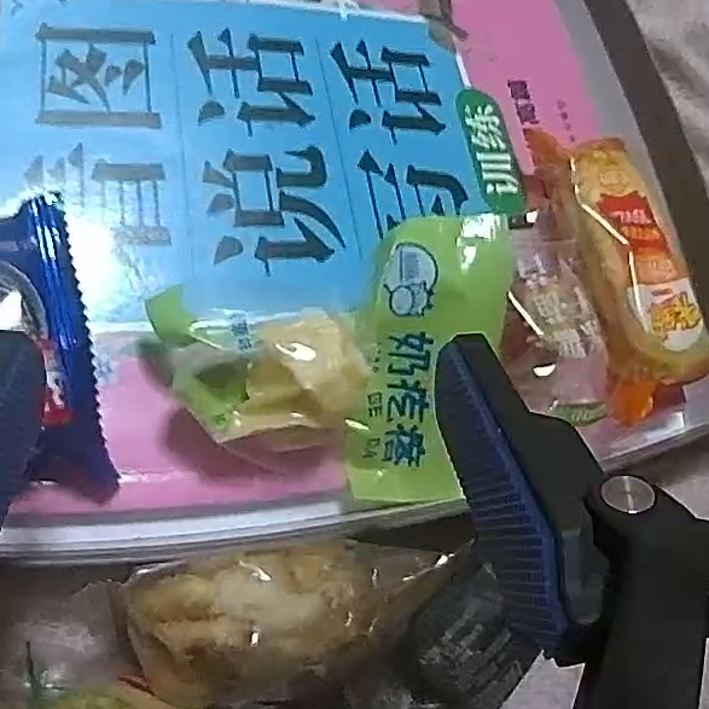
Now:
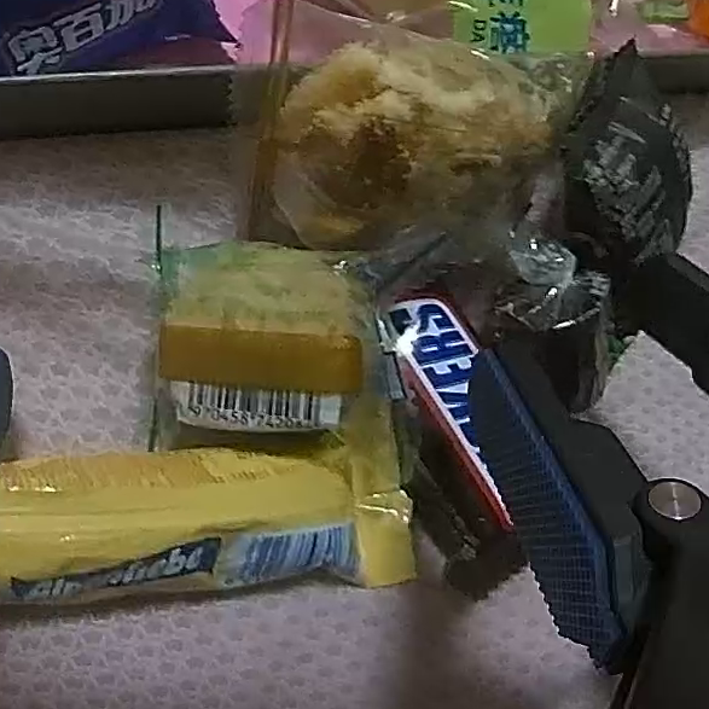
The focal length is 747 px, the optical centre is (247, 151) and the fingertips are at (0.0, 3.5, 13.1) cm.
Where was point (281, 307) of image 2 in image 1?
out of view
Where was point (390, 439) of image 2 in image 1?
out of view
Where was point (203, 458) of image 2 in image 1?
out of view
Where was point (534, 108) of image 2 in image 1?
[379, 604]
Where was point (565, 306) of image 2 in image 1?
out of view
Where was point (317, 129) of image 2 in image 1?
[157, 635]
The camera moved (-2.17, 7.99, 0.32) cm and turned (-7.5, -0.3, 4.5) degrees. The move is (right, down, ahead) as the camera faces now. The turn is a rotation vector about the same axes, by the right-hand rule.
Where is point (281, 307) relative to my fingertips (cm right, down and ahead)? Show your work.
Match in image 1: out of view, so can't triangulate
Estimated depth ≈ 12.5 cm
Right of the camera = (x - centre x) * depth / focal length = (281 - 247) * 12.5 / 747 = 0.6 cm
Down from the camera = (y - centre y) * depth / focal length = (307 - 151) * 12.5 / 747 = 2.6 cm
From the fingertips = (right, down, depth) - fingertips = (0.6, 2.6, 12.5) - (0.0, 3.5, 13.1) = (0.6, -0.9, -0.6) cm
Between the fingers? yes
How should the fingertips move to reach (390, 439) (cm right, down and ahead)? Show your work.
Match in image 1: out of view, so can't triangulate
Estimated depth ≈ 13.3 cm
Right of the camera ≈ 2.7 cm
Down from the camera ≈ 5.5 cm
From the fingertips = (right, down, depth) - fingertips = (2.7, 5.5, 13.3) - (0.0, 3.5, 13.1) = (2.7, 2.0, 0.2) cm
Between the fingers? no
